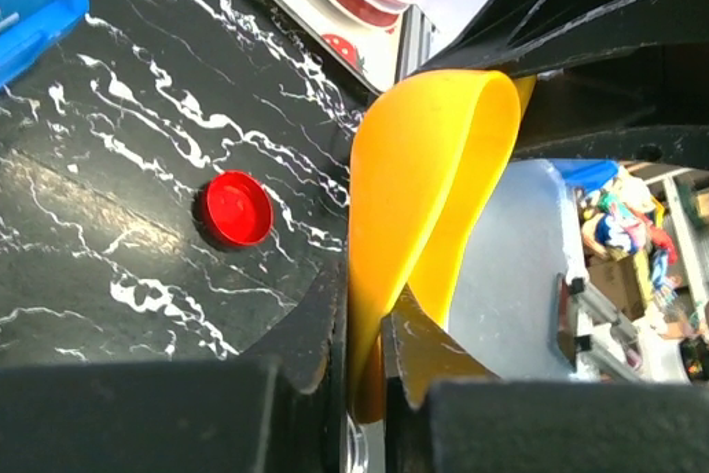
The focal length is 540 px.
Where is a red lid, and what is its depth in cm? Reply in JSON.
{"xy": [239, 216], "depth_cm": 45.4}
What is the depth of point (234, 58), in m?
0.517
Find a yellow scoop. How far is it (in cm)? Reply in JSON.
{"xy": [434, 140], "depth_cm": 14.4}
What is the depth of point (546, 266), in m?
0.927
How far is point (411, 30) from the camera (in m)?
0.816
